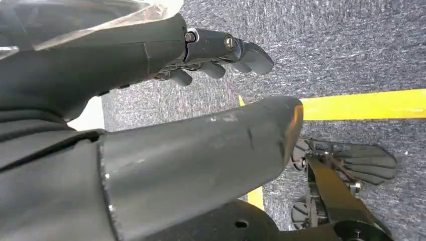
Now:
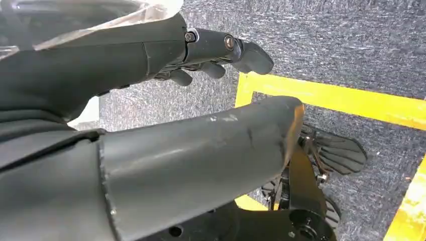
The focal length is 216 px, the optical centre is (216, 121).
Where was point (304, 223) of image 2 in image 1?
[353, 236]
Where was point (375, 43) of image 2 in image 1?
[363, 48]
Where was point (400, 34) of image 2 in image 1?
[383, 35]
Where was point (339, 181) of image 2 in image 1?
[375, 193]
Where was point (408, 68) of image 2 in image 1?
[403, 61]
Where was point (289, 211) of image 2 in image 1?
[331, 225]
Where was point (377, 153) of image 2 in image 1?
[405, 153]
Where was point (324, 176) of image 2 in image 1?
[357, 184]
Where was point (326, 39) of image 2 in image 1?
[315, 56]
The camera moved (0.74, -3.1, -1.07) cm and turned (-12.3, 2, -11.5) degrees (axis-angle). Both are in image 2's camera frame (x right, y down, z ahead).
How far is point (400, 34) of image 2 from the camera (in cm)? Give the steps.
Match in image 1: (383, 35)
Lens distortion: small
Corrected for the turn = (383, 35) rotated by (12.3, -2, 11.5) degrees = (406, 18)
Parallax in y = 18 − 34 = -16 px
Pixels from centre = 18 − 121 = -103 px
Depth = (focal length × move down − pixels from centre × move ahead) / parallax = (216 × (-3.1) − (-103) × (-1.07)) / (-16) = (-669.6 − 110.21) / (-16) = -779.81 / (-16) = 48.7 cm
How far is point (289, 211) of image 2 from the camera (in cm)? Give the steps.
Match in image 1: (331, 225)
Lens distortion: small
Corrected for the turn = (331, 225) rotated by (12.3, -2, 11.5) degrees = (296, 189)
Parallax in y = 189 − 211 = -22 px
Pixels from centre = 189 − 121 = 68 px
Depth = (focal length × move down − pixels from centre × move ahead) / parallax = (216 × (-3.1) − 68 × (-1.07)) / (-22) = (-669.6 − (-72.76)) / (-22) = -596.84 / (-22) = 27.1 cm
